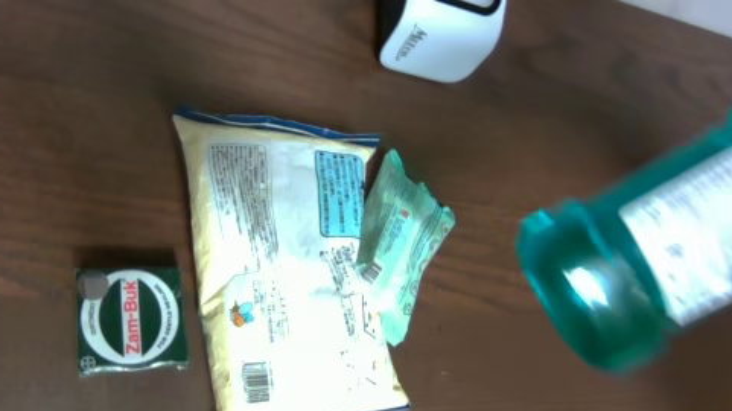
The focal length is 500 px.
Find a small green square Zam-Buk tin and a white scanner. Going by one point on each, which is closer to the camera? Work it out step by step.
Small green square Zam-Buk tin: pixel (131, 297), depth ≈ 29.4 cm
White scanner: pixel (442, 32), depth ≈ 38.0 cm
Compare the depths: 29.4 < 38.0
Answer: small green square Zam-Buk tin
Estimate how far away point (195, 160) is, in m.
0.303
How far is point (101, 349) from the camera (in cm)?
28.3
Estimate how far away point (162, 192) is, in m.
0.336
